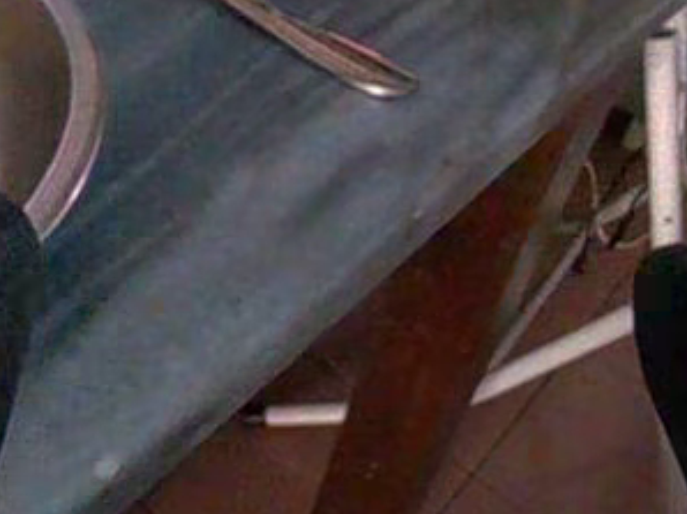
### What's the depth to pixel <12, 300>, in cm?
9.0

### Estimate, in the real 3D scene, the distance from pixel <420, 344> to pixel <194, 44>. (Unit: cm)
34.0

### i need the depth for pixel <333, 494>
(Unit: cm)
68.6

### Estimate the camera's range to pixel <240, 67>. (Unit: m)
0.232

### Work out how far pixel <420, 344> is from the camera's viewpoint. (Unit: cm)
54.7

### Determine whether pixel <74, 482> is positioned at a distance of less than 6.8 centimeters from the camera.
no

